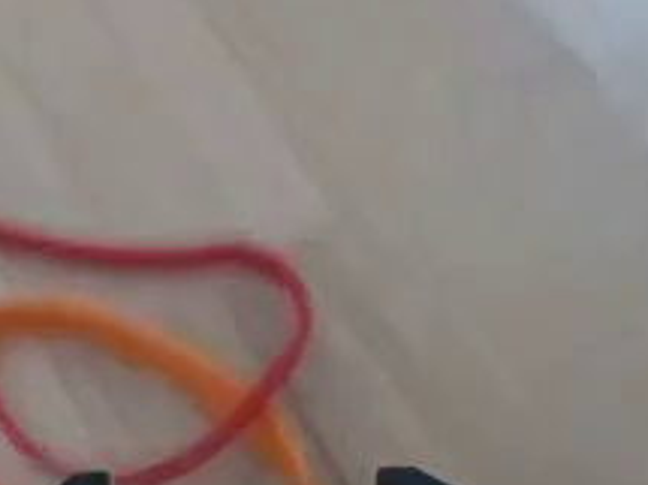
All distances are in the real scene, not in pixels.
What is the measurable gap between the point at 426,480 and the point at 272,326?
35mm

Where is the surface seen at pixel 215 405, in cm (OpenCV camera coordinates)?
(-1.4, 2.1, 12.4)

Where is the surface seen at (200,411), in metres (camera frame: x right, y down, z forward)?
(-0.016, 0.022, 0.123)

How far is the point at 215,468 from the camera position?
0.394ft

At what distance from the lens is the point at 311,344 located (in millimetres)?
130

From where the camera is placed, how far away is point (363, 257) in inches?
5.38

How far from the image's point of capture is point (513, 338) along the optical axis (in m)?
0.133

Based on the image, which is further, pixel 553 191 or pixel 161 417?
pixel 553 191

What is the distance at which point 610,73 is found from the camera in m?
0.155

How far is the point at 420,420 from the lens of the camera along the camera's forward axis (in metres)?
0.126

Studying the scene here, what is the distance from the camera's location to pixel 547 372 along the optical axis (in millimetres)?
132

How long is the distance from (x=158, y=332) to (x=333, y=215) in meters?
0.030

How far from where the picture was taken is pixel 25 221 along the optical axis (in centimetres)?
13.3

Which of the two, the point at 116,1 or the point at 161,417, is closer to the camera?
the point at 161,417

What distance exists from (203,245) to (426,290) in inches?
1.20

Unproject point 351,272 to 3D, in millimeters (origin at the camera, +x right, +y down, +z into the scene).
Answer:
(3, 4, 135)

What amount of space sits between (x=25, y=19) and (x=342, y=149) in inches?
2.10

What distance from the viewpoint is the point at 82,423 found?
0.121 meters

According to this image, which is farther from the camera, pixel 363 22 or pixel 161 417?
pixel 363 22

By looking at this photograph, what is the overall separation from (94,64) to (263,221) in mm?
37
